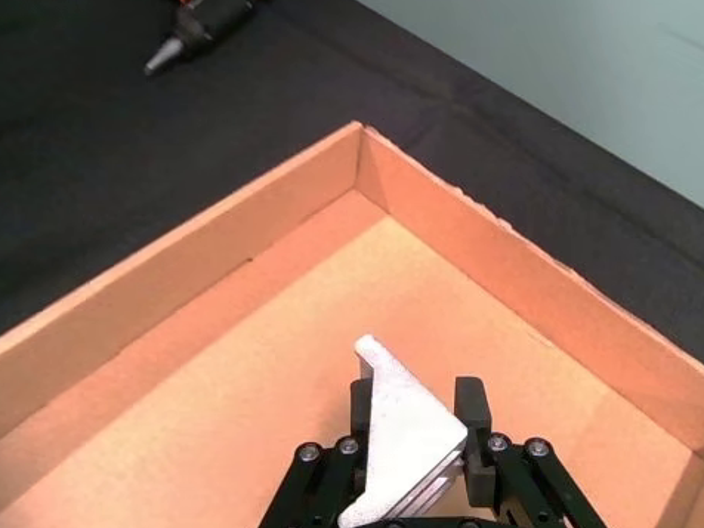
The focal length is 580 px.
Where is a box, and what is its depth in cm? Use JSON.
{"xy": [197, 269], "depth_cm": 22.8}
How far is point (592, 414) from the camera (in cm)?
22.8
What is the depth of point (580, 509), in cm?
11.7
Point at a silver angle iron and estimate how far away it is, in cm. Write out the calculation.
Pixel: (401, 420)
Opposite edges: (369, 433), (465, 442)
Apparent size = sqrt((465 - 369)^2 + (442 - 433)^2) = 96 px
Actual size: about 2.2 cm
Depth = focal length * actual size / apparent size = 580 * 2.2 / 96 = 13.3 cm
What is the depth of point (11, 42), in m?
0.327
